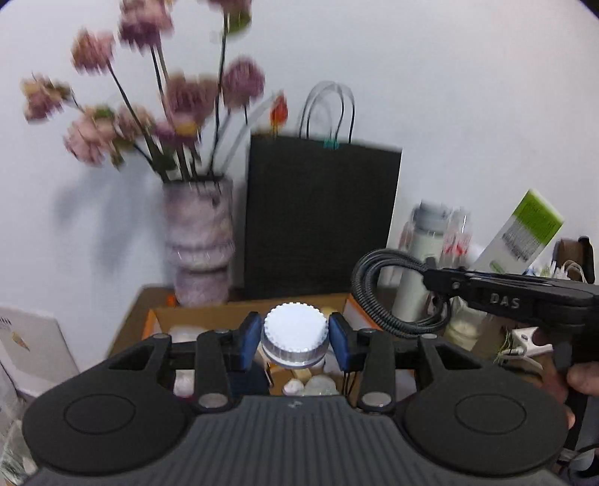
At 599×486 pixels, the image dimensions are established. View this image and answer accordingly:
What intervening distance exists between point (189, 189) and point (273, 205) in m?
0.136

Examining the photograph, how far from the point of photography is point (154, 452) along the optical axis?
3.8cm

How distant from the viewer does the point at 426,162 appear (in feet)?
1.867

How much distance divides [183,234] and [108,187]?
24.9cm

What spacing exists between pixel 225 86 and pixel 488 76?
675mm

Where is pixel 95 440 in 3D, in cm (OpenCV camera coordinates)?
(-4.1, 3.9, 3.6)

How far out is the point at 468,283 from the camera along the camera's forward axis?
215 millimetres

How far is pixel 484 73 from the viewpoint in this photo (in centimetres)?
49.3

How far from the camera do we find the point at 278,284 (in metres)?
0.498

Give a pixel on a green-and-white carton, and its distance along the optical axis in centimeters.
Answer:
(523,231), 29.4 centimeters

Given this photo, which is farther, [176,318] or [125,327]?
[125,327]

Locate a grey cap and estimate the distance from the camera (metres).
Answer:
(432, 217), 0.442 metres

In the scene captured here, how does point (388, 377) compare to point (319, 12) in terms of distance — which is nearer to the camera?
point (388, 377)

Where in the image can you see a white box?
(29, 344)

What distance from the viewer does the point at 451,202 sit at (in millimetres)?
618

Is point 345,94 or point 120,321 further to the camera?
point 120,321

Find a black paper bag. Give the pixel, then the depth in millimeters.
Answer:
(318, 217), 467 millimeters

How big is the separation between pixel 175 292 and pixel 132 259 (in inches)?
5.85

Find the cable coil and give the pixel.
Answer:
(377, 291)

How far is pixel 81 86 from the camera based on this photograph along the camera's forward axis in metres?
0.382

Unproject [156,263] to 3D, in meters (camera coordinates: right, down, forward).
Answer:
(-0.307, 0.028, 0.563)

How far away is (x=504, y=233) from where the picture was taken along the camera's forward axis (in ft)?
1.055

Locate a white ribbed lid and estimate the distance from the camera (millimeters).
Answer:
(294,331), 129 millimeters
